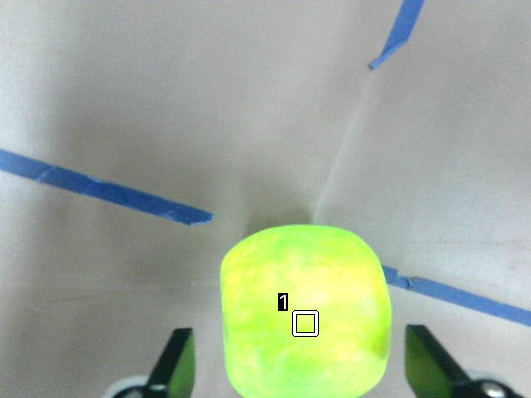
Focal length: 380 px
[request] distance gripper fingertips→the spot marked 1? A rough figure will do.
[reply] 18mm
